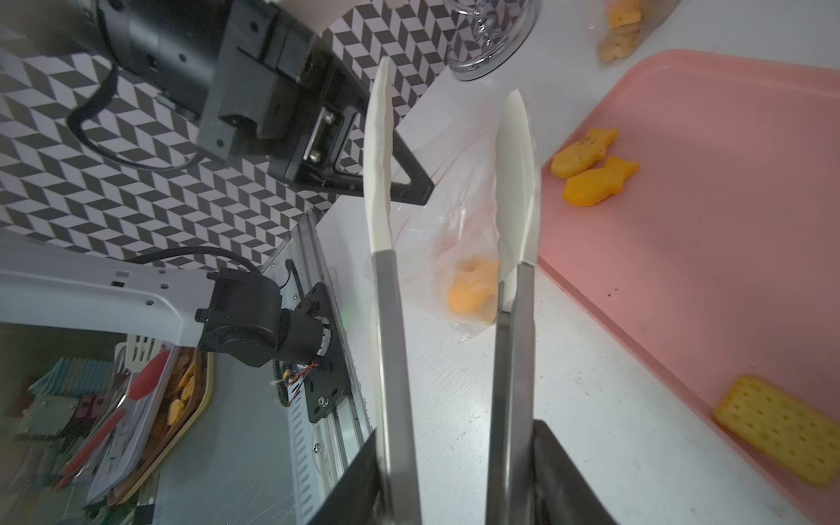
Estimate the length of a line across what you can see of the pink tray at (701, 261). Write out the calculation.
Physical size: about 28.7 cm
Opposite edges: (689, 51), (689, 405)
Size in the image = 405 - 51 = 354 px
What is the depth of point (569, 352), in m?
0.233
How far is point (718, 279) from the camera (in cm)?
19.8
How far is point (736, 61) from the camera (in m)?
0.241
